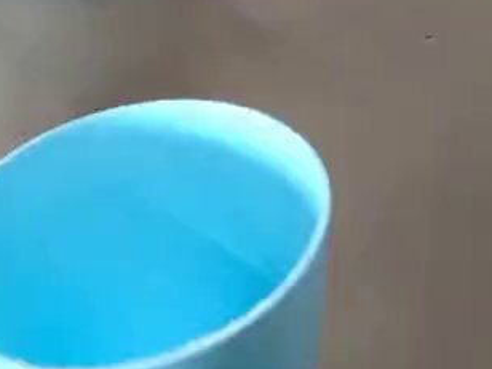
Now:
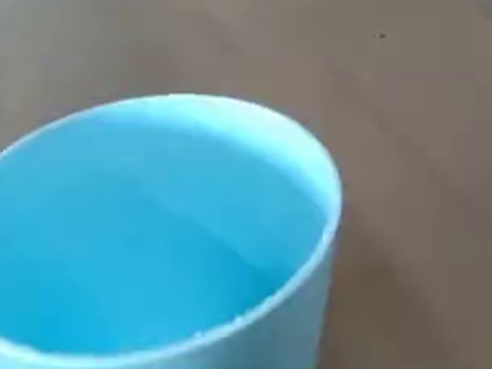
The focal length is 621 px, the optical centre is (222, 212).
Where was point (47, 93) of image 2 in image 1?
[76, 107]
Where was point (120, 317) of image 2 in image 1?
hidden
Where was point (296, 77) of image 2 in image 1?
[336, 83]
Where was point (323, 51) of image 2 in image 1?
[363, 55]
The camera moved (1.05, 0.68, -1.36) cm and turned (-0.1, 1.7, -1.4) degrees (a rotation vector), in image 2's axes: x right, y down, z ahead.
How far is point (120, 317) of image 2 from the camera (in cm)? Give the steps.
Same point in image 1: hidden, so can't triangulate
Depth by eye: about 16.8 cm
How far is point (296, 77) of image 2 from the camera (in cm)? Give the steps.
Same point in image 1: (336, 83)
Lens distortion: small
Without the rotation = (336, 83) rotated by (0.1, -1.7, 1.4) degrees = (320, 85)
Shift in x = 320 - 296 = 24 px
Pixels from centre = 320 - 222 = 98 px
Depth = (focal length * move right - pixels from centre * move ahead) / shift = (621 * 1.05 - 98 * (-1.36)) / 24 = (652.05 - (-133.28)) / 24 = 785.33 / 24 = 32.7 cm
